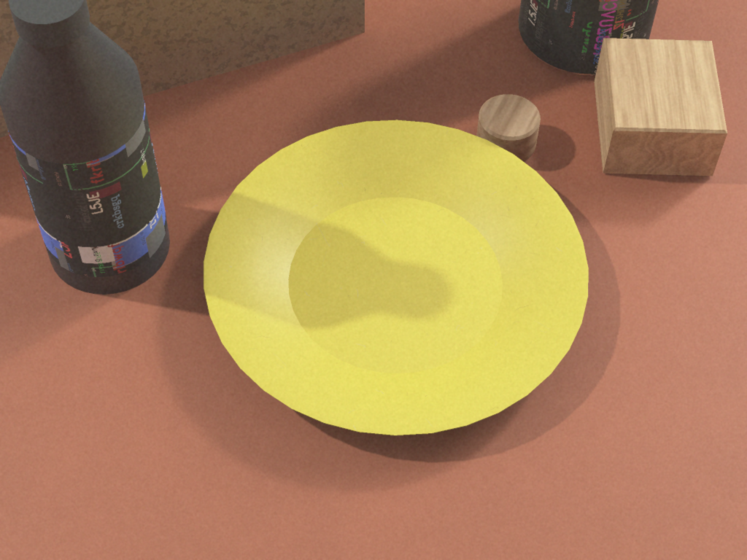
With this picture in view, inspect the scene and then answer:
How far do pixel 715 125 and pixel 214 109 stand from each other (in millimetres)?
263

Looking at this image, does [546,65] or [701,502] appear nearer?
[701,502]

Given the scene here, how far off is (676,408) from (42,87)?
12.51 inches

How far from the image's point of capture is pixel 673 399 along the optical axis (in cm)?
62.4

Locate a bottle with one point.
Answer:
[84, 148]

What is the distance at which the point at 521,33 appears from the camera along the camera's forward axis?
0.75m

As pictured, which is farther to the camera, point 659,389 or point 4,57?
point 4,57

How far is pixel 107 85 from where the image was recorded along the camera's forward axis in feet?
1.83

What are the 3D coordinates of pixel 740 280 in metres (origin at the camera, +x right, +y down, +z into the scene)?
(0.182, 0.000, 0.664)

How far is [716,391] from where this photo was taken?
0.63m

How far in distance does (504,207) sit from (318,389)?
0.14m

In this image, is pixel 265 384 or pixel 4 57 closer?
pixel 265 384

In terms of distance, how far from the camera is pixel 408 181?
68.7 cm

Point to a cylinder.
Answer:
(510, 124)

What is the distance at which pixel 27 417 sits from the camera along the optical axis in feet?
2.02

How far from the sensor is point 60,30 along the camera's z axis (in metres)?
0.53

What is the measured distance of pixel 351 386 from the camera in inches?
24.19

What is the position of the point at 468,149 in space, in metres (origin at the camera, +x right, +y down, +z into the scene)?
(0.049, -0.067, 0.689)

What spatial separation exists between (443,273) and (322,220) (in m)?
0.07
